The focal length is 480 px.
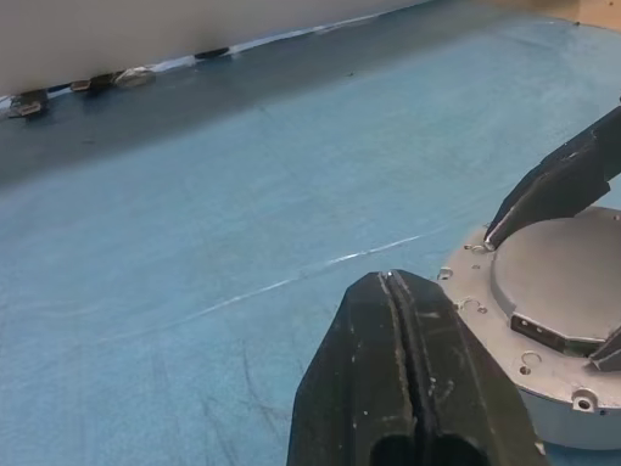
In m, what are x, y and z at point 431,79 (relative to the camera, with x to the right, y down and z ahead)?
(0.109, -0.138, 0.428)

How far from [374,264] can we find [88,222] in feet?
0.693

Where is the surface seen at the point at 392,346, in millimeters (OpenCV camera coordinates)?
(12, 17, 71)

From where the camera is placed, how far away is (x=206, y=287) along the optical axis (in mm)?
254

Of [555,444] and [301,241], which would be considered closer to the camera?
[555,444]

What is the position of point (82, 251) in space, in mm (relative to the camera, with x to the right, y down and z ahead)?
(-144, 12, 308)

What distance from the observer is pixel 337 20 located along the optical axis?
0.635m

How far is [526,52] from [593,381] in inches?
15.39

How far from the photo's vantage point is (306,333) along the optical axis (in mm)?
214

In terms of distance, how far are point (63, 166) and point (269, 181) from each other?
0.212 metres

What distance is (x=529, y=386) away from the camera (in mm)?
135

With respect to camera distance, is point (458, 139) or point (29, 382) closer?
point (29, 382)

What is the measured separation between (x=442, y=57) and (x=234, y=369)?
1.271 feet

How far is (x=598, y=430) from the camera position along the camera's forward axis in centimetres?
13.3

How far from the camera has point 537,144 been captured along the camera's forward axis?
305 millimetres

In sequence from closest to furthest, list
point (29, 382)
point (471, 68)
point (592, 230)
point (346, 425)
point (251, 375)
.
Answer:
point (346, 425), point (592, 230), point (251, 375), point (29, 382), point (471, 68)

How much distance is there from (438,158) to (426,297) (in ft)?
0.817

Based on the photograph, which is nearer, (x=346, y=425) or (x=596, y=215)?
(x=346, y=425)

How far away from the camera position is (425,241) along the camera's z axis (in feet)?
0.814

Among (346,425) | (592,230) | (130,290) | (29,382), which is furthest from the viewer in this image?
(130,290)

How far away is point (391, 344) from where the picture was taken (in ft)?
0.234

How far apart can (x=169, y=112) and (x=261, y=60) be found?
0.149 metres

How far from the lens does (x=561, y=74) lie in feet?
1.261
